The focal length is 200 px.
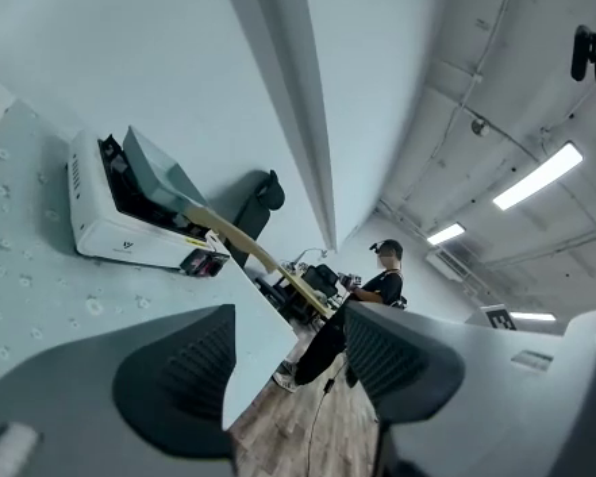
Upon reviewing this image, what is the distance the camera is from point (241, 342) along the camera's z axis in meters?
0.375

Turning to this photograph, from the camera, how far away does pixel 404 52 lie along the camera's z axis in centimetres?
87.5

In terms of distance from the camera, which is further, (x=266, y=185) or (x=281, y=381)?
(x=281, y=381)

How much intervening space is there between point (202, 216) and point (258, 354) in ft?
0.957

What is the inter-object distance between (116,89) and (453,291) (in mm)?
6102

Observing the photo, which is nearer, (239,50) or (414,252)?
(239,50)

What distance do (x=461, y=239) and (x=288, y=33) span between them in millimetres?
4714

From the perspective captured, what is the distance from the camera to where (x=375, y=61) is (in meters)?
0.759

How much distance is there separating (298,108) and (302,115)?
0.185ft

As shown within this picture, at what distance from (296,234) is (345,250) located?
294.9 cm

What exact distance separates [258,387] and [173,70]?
76.5cm

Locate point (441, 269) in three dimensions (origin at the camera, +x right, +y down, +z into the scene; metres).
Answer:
(3.434, 0.841, 4.400)

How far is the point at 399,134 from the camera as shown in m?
2.053

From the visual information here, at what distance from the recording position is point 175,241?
0.300 meters

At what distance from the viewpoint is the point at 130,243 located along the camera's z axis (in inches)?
8.95

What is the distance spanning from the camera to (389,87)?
1076 mm

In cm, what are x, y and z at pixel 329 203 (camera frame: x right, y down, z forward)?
(31.2, -34.7, 199.7)

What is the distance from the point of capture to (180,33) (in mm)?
321

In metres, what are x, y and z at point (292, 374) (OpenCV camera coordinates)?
(-0.042, 1.227, 1.697)

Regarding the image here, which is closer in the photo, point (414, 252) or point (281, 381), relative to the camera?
point (281, 381)

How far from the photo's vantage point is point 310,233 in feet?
8.429

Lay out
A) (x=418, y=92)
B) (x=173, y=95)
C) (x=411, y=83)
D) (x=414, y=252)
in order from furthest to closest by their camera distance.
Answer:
1. (x=414, y=252)
2. (x=418, y=92)
3. (x=411, y=83)
4. (x=173, y=95)

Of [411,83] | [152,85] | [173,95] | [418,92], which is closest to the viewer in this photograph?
[152,85]
